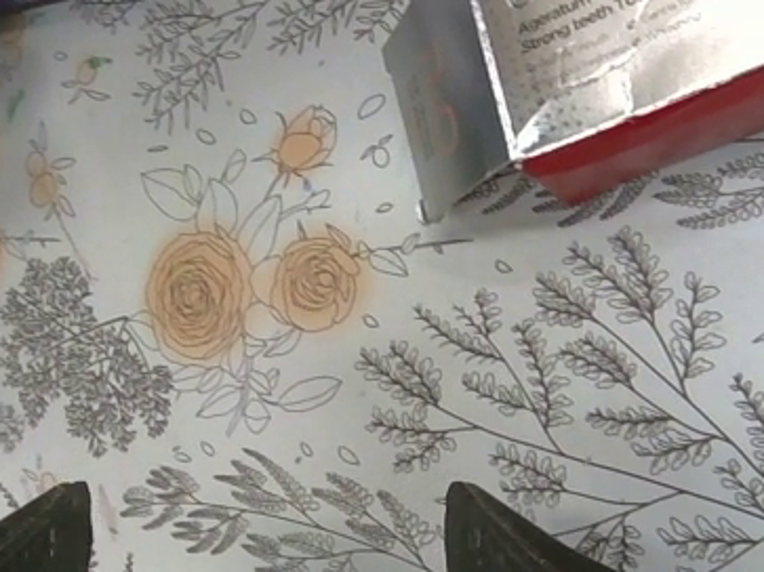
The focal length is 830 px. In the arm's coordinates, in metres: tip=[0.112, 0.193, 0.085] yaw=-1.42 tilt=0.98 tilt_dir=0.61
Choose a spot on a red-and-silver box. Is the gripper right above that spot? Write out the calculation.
Red-and-silver box: at (674, 13)
Where the gripper would land: (430, 466)
Gap right in the picture: about 0.061 m
Gap up in the picture: about 0.087 m
Picture right, in the arm's axes = (cos(yaw), sin(yaw)) = (cos(-1.42), sin(-1.42)) = (0.150, -0.989)
Picture up, in the arm's axes = (-sin(yaw), cos(yaw)) = (0.989, 0.150)
Move = gap right * picture right + gap up * picture up = 0.061 * (0.150, -0.989) + 0.087 * (0.989, 0.150) = (0.095, -0.047) m
New position = tip + move = (0.112, 0.193) + (0.095, -0.047) = (0.207, 0.146) m
Length of the move = sqrt(0.095^2 + (-0.047)^2) = 0.106 m
Lined up (within 0.02 m)? 0.106 >= 0.02, so no
